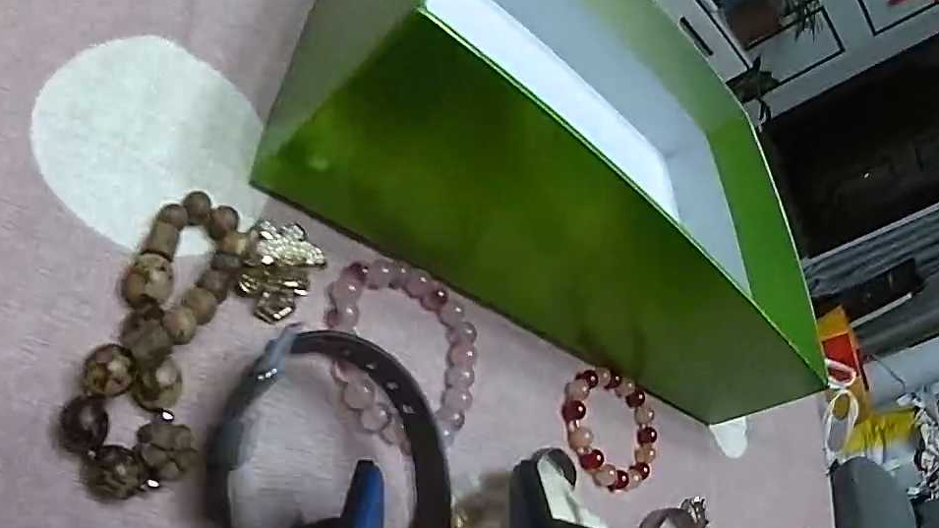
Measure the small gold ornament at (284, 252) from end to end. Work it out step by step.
Real span ≈ 2.2 cm
Edges: (256, 300), (301, 226)
Apparent span = √((301 - 256)² + (300 - 226)²) = 87 px
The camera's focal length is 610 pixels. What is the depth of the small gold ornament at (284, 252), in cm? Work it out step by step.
Depth = focal length × real span / apparent span = 610 × 2.2 / 87 = 15.4 cm
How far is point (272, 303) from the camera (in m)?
0.15
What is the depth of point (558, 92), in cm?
31.6
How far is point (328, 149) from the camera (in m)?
0.14
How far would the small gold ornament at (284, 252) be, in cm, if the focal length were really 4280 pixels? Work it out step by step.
Depth = focal length × real span / apparent span = 4280 × 2.2 / 87 = 108.2 cm
